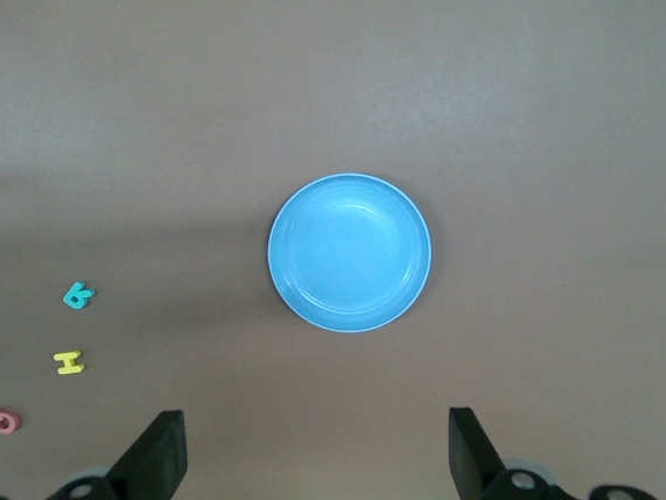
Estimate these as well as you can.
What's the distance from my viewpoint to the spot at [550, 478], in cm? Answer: 61.5 cm.
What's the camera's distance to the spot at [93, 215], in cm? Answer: 57.0 cm.
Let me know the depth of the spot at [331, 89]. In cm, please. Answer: 52.3 cm.
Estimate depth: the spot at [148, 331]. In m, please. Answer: 0.599 m.
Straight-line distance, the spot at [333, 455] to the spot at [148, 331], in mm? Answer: 305 mm.
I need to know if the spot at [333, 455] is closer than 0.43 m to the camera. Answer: No.
